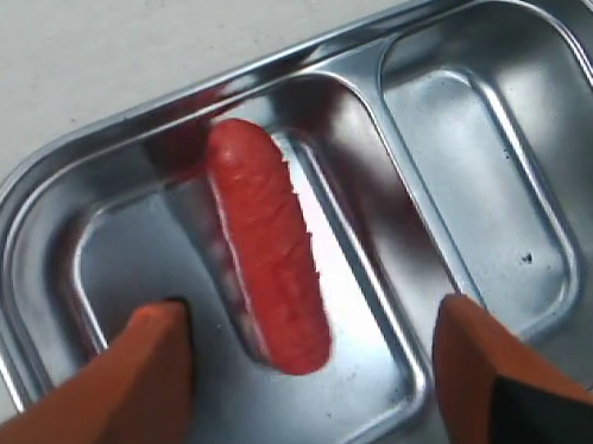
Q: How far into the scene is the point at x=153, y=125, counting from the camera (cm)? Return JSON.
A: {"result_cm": 17.2}
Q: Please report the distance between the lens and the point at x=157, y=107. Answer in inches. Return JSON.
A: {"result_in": 6.5}
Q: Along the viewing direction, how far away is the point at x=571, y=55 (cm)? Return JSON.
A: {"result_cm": 22.2}
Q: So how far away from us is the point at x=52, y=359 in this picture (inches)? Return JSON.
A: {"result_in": 6.5}
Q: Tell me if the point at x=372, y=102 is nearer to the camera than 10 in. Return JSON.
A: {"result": true}
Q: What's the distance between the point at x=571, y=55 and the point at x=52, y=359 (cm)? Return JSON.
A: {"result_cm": 20.8}
